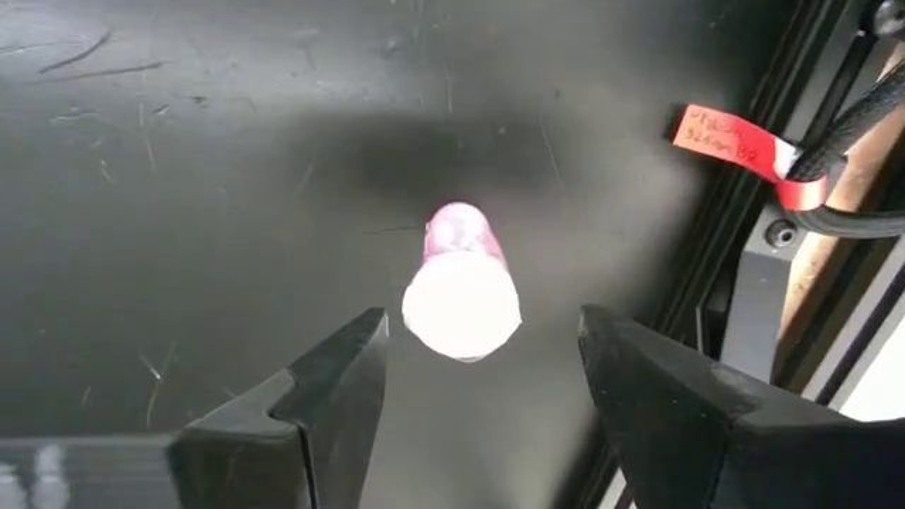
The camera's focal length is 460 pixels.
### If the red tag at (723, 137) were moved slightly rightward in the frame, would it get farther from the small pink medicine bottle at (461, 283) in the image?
yes

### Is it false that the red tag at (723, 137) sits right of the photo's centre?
no

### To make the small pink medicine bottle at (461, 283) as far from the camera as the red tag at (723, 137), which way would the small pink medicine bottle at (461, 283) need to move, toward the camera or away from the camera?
away from the camera

